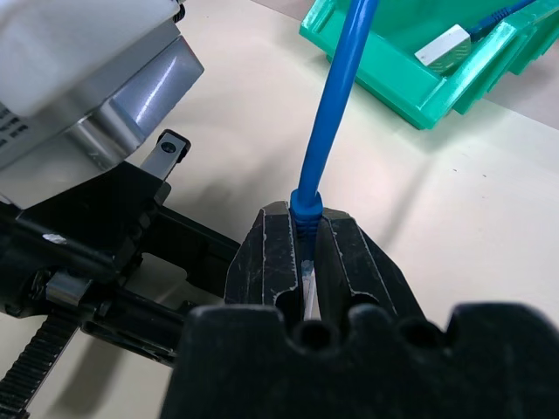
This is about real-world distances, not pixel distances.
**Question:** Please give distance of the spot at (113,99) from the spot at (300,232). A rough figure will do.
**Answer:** 6 centimeters.

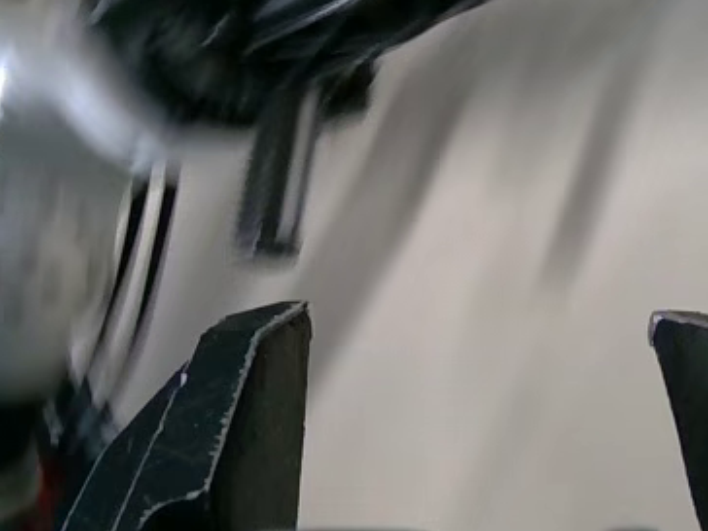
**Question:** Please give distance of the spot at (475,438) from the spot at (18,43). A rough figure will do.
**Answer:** 12 centimeters.

